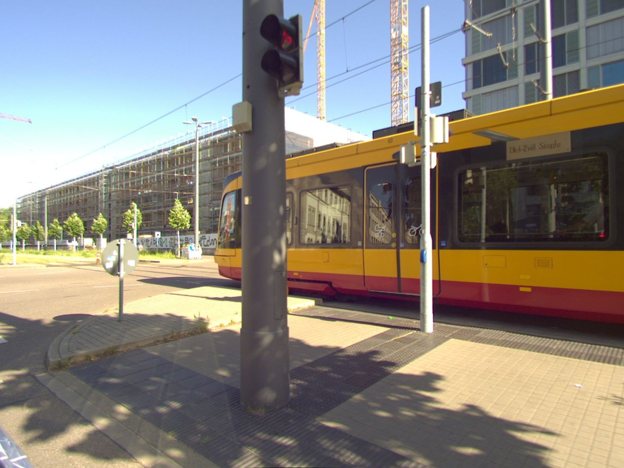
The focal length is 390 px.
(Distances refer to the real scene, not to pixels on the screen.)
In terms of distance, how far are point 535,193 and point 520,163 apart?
47cm

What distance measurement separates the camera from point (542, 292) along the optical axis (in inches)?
221

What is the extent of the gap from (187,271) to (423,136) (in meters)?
18.2

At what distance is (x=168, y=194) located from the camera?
77.6 m

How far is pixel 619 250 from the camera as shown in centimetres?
503

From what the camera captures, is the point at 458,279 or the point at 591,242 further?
the point at 458,279

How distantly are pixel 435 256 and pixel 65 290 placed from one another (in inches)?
446

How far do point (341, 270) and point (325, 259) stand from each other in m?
0.46

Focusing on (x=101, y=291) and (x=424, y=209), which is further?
(x=101, y=291)

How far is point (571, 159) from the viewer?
213 inches

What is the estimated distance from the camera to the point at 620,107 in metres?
5.10

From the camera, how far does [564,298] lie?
549 centimetres

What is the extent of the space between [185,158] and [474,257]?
73.6 m

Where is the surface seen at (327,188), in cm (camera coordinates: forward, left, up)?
(832, -33, 94)

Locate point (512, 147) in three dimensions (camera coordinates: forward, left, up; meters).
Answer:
(5.89, -2.96, 1.24)

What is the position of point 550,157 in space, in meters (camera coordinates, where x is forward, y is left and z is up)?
(5.60, -3.32, 1.04)

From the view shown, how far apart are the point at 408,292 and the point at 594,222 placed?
9.47ft

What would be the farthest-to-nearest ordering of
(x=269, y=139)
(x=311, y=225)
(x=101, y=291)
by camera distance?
(x=101, y=291) → (x=311, y=225) → (x=269, y=139)

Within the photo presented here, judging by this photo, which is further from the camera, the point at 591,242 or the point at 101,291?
the point at 101,291

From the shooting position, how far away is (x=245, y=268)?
1019 centimetres

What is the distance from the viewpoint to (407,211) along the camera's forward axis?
6953 mm

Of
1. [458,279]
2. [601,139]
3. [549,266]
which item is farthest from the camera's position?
[458,279]

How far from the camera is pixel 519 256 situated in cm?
582
